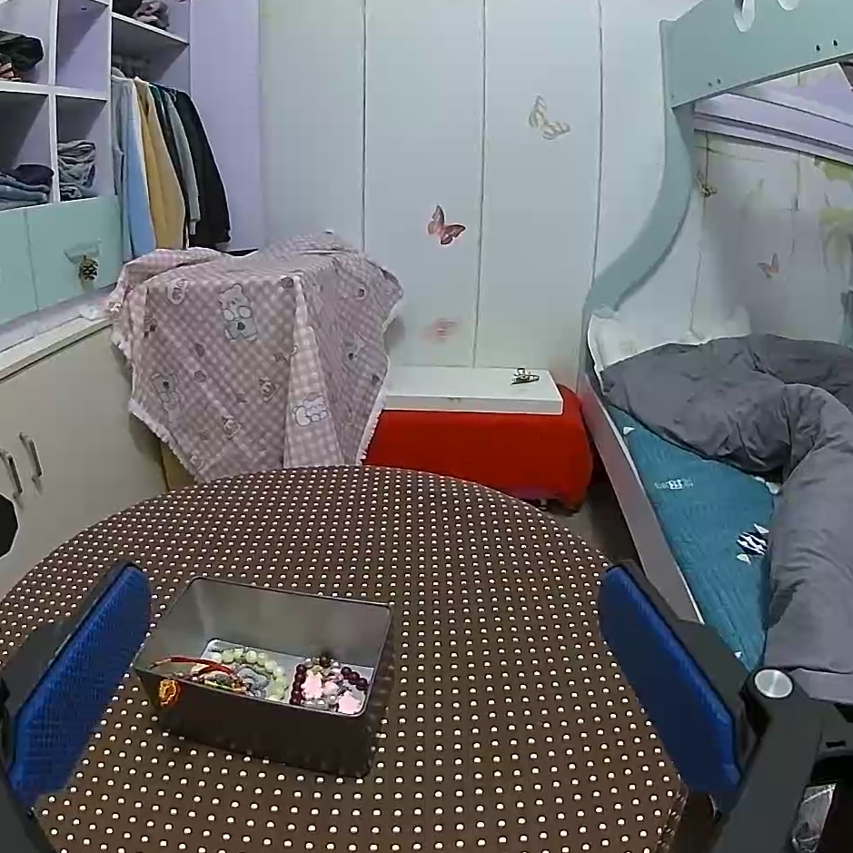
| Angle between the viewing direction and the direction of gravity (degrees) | 65 degrees |
